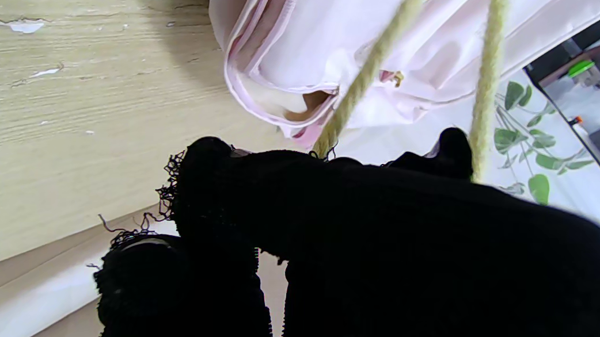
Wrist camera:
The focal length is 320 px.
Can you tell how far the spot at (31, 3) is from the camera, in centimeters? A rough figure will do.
The depth is 15 cm.
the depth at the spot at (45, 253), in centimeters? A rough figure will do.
I'd estimate 41 cm.
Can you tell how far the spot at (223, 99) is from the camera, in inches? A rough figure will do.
Somewhere near 12 in.
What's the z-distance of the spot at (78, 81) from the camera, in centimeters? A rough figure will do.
Its depth is about 21 cm.
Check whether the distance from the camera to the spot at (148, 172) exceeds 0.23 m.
Yes.
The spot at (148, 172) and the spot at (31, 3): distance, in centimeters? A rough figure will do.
It comes to 24 cm.
